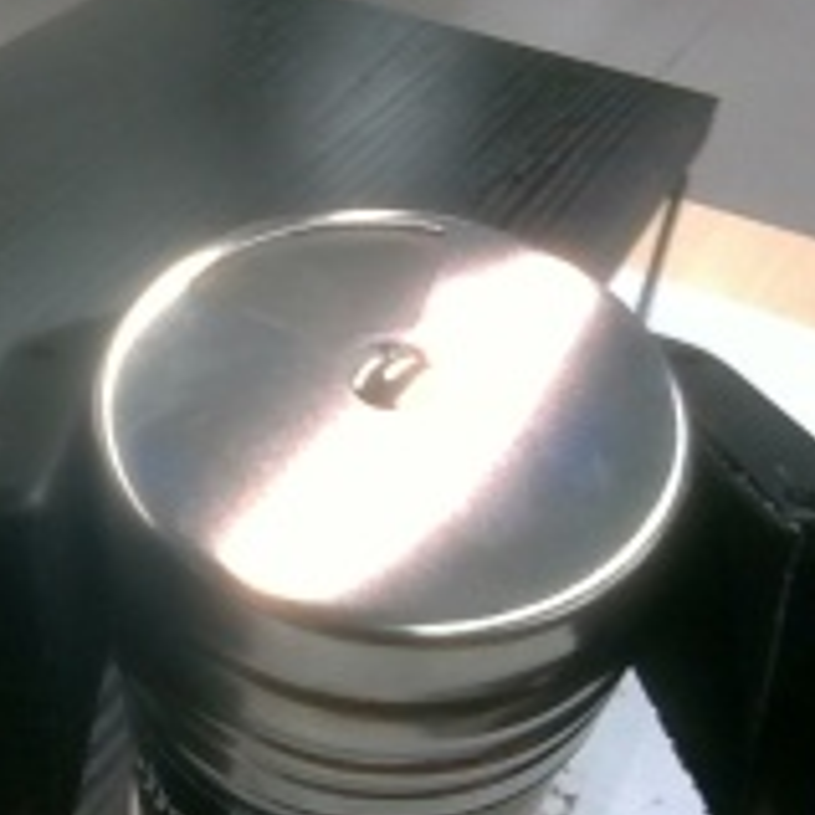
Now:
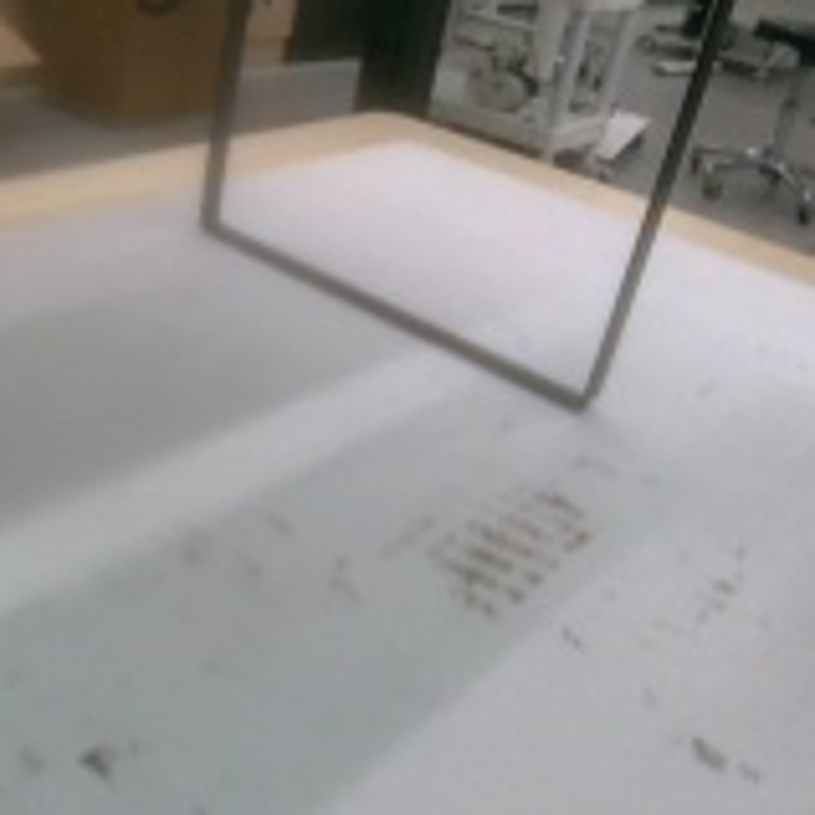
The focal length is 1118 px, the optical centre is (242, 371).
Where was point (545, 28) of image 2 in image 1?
out of view
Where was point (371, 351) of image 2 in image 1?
hidden
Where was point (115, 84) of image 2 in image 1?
out of view
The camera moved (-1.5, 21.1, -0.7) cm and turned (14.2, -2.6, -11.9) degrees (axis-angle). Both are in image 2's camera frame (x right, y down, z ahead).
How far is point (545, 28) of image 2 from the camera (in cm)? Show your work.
Same point in image 1: out of view, so can't triangulate
Depth by eye ~ 287.4 cm
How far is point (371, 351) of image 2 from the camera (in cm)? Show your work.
Same point in image 1: hidden, so can't triangulate
Depth by eye ~ 43.3 cm
